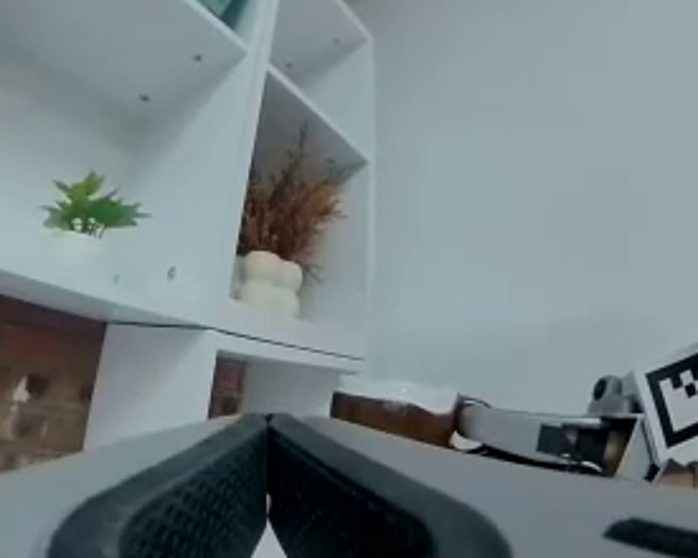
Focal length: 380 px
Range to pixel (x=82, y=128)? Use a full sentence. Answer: Seen from the camera, pixel (x=82, y=128) lies at a depth of 426 millimetres.
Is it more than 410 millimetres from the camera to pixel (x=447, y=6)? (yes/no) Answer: yes
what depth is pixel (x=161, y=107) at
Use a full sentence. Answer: Along the camera's viewing axis, pixel (x=161, y=107) is 479 millimetres out.
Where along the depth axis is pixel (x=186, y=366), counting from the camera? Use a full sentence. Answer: Pixel (x=186, y=366) has a depth from the camera of 330 millimetres.
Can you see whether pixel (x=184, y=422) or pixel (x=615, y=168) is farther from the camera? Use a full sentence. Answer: Of pixel (x=184, y=422) and pixel (x=615, y=168), the more remote from the camera is pixel (x=615, y=168).
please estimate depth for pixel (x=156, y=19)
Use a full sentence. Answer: Pixel (x=156, y=19) has a depth from the camera of 331 millimetres.
